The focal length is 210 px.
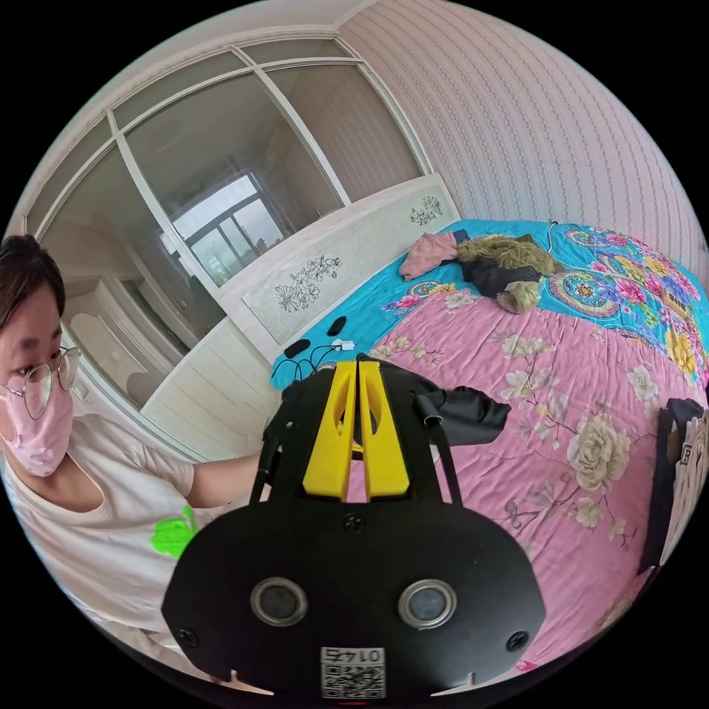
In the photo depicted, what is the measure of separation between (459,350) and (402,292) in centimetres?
58.1

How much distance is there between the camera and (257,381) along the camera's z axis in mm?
1367

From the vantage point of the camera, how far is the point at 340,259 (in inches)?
46.89

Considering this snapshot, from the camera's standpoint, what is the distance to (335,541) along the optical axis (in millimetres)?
40

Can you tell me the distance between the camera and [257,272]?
1014mm

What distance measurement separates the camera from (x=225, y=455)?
137.4 centimetres

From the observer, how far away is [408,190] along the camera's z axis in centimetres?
125.4

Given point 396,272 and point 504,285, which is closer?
point 504,285

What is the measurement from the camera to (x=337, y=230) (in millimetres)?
1130

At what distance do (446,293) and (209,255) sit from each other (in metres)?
1.340

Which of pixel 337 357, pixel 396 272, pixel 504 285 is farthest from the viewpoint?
pixel 396 272

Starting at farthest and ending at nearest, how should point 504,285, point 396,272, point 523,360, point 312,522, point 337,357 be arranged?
1. point 396,272
2. point 337,357
3. point 504,285
4. point 523,360
5. point 312,522

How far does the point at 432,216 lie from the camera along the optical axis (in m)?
1.406

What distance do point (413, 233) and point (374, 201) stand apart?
1.266ft

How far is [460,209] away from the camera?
58.74 inches

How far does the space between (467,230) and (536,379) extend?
1464 millimetres

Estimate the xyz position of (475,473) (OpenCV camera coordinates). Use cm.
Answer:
(27.9, 24.9, 37.7)

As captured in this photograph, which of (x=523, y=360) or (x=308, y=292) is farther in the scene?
(x=308, y=292)

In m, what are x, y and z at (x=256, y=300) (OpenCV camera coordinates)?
(-0.528, -0.342, 1.055)

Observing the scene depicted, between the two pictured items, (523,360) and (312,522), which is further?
(523,360)

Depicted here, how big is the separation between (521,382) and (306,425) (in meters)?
0.616

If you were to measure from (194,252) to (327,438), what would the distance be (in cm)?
141.2

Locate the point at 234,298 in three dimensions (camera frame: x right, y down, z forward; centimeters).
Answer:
(-64.3, -34.5, 100.3)
